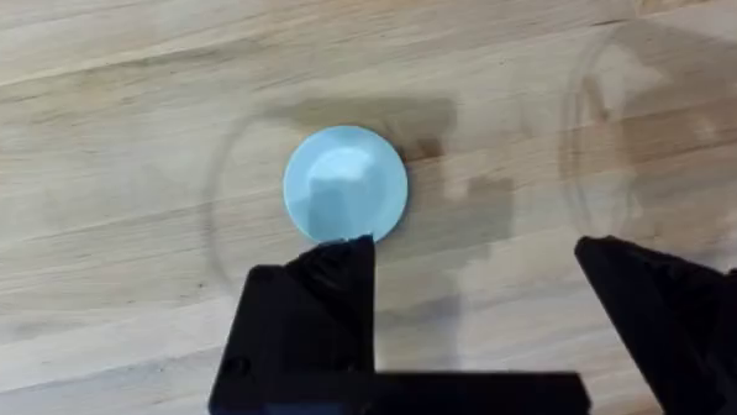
From the viewpoint of this photo, the pale-blue plate at pixel (347, 184) is 42.2cm away.
The distance from the pale-blue plate at pixel (347, 184) to the spot at pixel (483, 50) is 17.7cm.
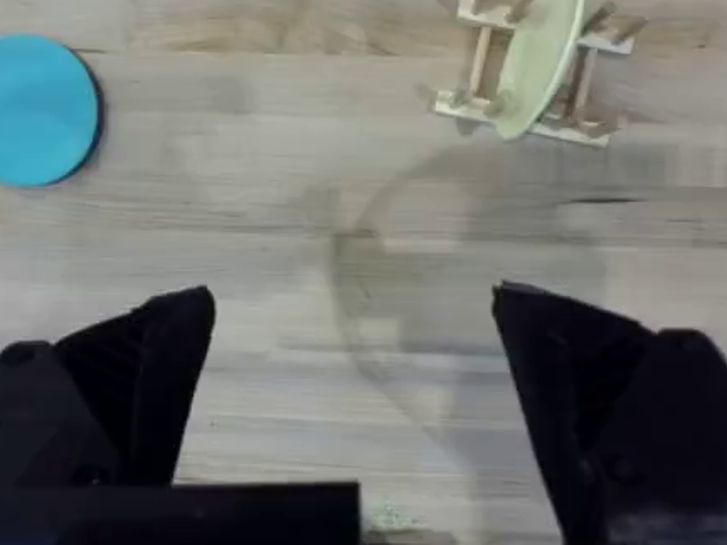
From the viewpoint of this photo, the cream plate at pixel (544, 42) is 37.0cm away.
The distance from the teal plate at pixel (26, 108) to the cream plate at pixel (544, 42) is 38.1cm.
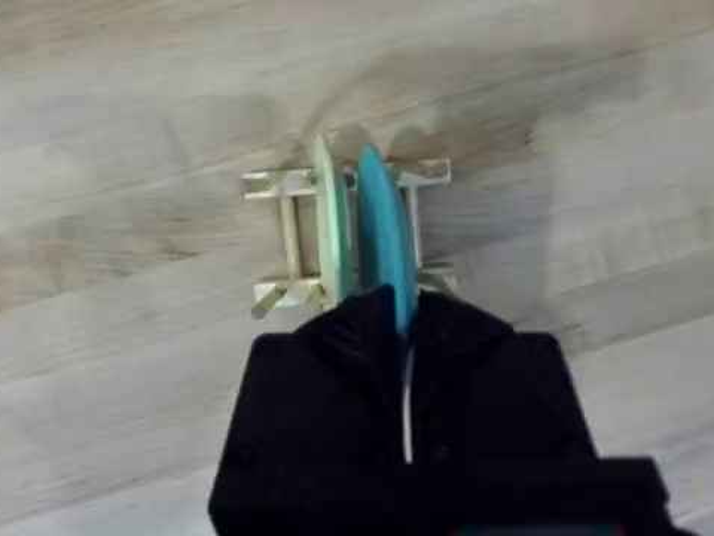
From the viewpoint of this photo, the table at pixel (692, 177) is 34.3cm away.
The distance from the spot at pixel (24, 225) to the table at pixel (692, 177) is 42.8cm.
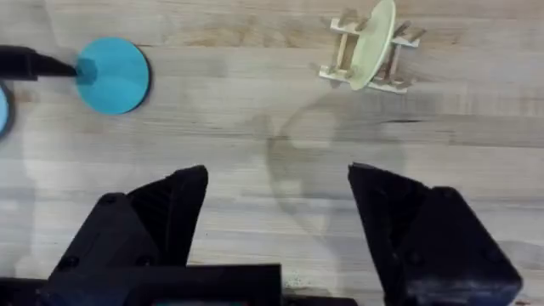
From the viewpoint of this photo, the dish rack at pixel (345, 55) is 45.5cm away.
The distance from the spot at pixel (284, 123) to the dish rack at pixel (345, 55) is 13.4cm.
